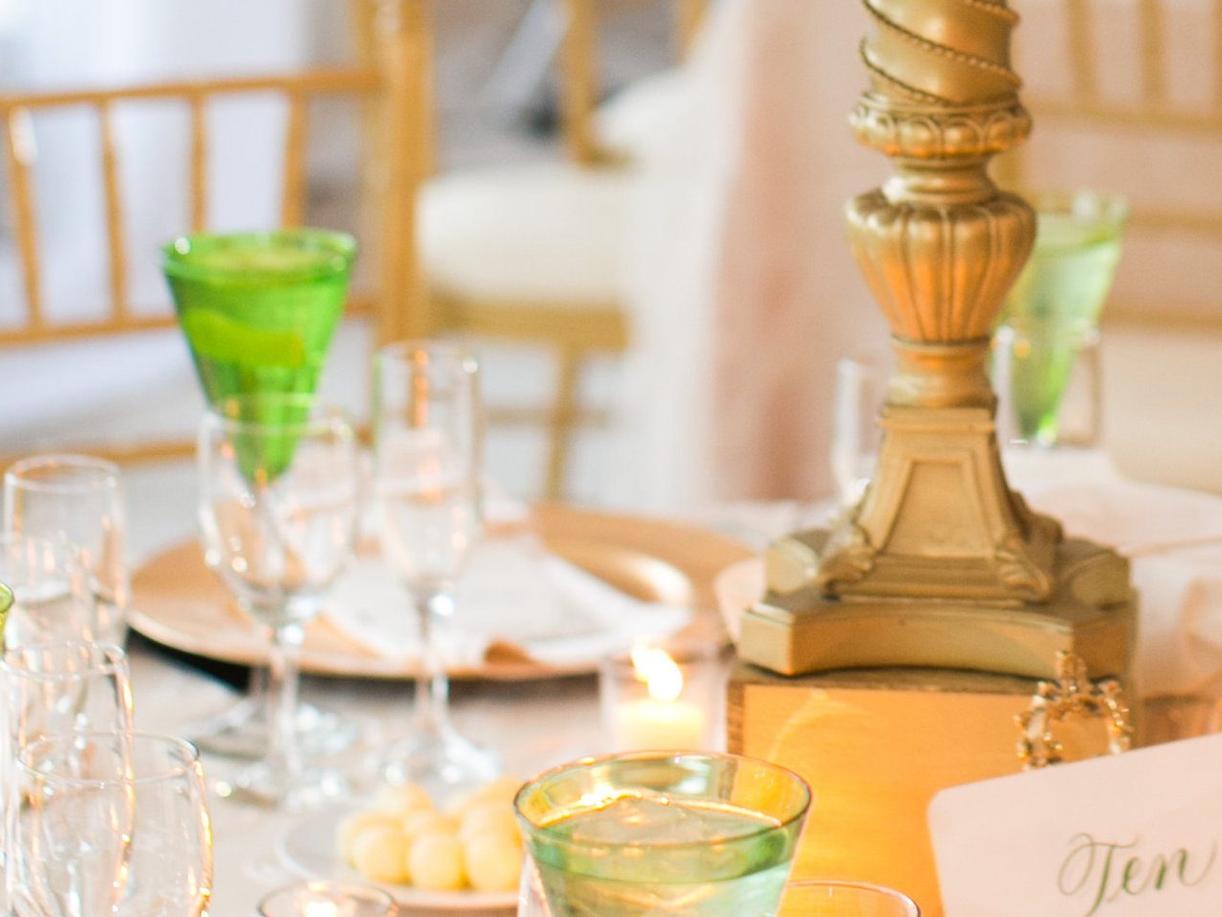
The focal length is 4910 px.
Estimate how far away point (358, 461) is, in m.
2.115
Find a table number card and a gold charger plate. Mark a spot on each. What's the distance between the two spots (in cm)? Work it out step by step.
Table number card: at (1135, 900), depth ≈ 176.4 cm
Gold charger plate: at (569, 532), depth ≈ 232.5 cm
Offset across the image ≈ 25.4 cm
Depth offset = 232.5 − 176.4 = 56.1 cm
Total distance = √(offset across the image² + depth offset²) = √(25.4² + 56.1²) = 61.6 cm
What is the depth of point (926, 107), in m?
1.874
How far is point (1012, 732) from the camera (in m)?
1.813
